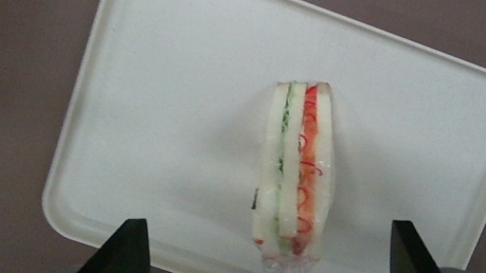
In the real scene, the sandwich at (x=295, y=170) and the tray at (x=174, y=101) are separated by 129 mm, point to point.
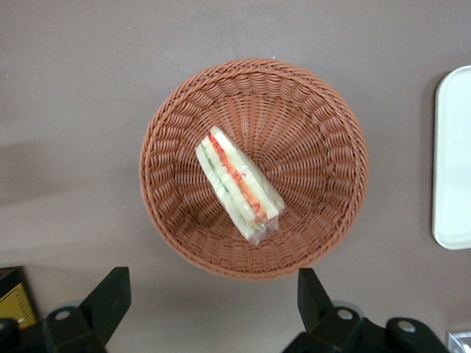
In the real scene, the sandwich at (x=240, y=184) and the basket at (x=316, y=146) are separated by 134 mm, point to point.
